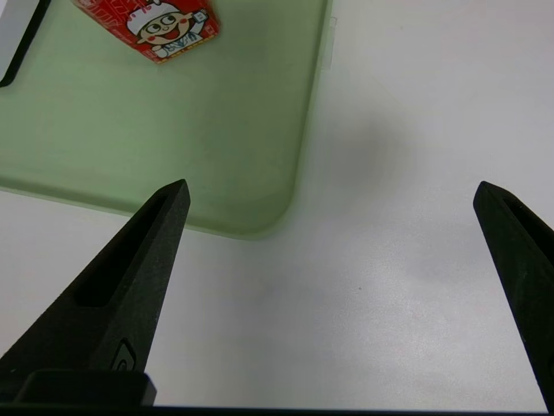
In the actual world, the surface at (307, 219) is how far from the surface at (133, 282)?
15.9 centimeters.
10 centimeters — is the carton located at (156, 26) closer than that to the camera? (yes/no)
No.
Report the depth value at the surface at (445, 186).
21.5 centimeters.
